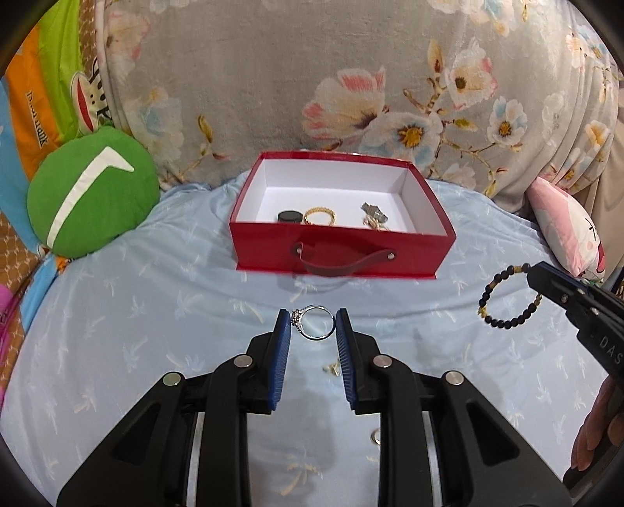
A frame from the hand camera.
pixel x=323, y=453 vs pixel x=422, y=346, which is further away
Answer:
Pixel x=422, y=346.
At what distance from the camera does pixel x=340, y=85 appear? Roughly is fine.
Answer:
Around 40 centimetres.
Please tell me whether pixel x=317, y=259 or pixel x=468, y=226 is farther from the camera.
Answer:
Pixel x=468, y=226.
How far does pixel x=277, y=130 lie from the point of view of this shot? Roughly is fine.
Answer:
Around 48 centimetres.
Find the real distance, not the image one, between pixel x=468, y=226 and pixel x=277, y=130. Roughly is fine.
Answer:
Around 50 centimetres.
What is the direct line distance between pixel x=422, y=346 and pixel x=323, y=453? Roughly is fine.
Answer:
Around 18 centimetres.
